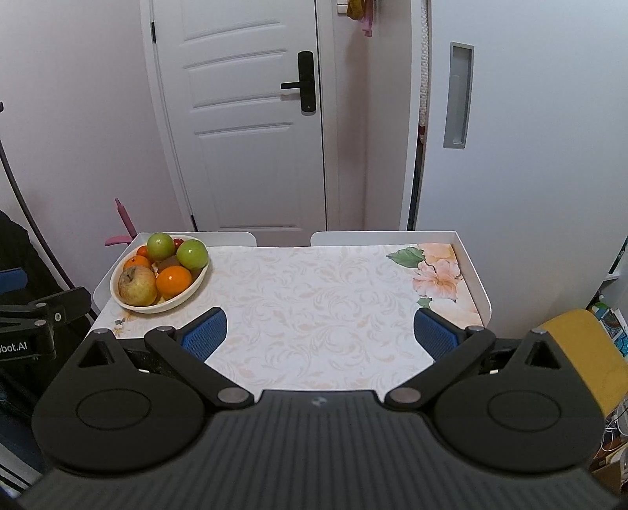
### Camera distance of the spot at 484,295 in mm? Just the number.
389

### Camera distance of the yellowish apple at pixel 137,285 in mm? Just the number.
396

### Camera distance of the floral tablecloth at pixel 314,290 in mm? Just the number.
466

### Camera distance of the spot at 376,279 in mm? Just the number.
478

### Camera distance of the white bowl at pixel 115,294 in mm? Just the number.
420

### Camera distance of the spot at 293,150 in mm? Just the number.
1266

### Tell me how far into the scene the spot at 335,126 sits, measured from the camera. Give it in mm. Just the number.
1174

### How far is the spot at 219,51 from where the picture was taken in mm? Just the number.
999

